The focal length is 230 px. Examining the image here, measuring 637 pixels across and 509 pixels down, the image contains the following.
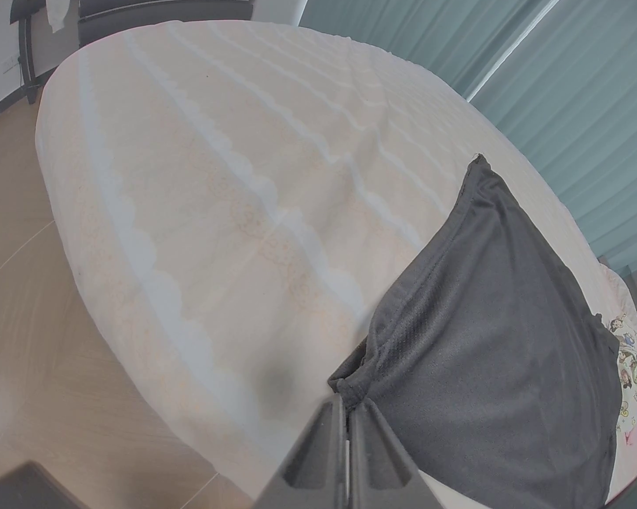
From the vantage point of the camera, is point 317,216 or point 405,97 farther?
point 405,97

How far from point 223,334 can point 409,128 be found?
0.34 metres

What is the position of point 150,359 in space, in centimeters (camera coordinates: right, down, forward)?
(-7.1, 4.1, 7.8)

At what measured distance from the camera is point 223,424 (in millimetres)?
73

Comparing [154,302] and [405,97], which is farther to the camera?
[405,97]

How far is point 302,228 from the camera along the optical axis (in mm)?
135

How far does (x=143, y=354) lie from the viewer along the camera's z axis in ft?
0.26

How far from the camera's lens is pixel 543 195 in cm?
54.6

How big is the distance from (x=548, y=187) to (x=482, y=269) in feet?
3.84

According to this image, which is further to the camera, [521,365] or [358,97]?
[358,97]

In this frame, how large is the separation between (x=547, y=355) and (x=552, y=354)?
16 millimetres

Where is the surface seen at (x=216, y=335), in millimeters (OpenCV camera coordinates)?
(-45, 34, 91)

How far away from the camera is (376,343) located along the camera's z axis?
10.2cm

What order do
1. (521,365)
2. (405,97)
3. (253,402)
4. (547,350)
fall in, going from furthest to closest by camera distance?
(405,97)
(547,350)
(521,365)
(253,402)

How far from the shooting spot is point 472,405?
3.81 inches

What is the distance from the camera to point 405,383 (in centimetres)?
9.5

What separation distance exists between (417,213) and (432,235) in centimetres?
2.4

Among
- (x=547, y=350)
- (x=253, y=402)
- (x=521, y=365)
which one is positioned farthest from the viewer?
(x=547, y=350)

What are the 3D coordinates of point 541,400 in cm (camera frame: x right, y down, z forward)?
(18.2, 11.6, 10.9)

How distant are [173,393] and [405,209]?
0.631ft

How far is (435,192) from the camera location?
0.712ft

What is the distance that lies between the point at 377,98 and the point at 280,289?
33.5 centimetres

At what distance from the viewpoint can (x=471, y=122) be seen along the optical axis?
0.57 m
